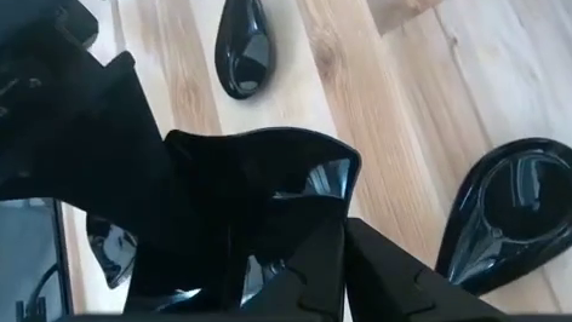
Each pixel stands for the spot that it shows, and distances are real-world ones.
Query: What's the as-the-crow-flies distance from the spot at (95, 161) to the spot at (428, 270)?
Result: ~10.4 cm
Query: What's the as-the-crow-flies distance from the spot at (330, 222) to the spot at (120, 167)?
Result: ~7.3 cm
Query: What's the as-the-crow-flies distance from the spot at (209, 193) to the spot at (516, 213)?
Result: ~13.2 cm
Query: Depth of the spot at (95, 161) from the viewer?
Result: ~12.6 cm
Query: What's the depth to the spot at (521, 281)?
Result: ~17.5 cm
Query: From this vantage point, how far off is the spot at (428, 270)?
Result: ~7.2 cm
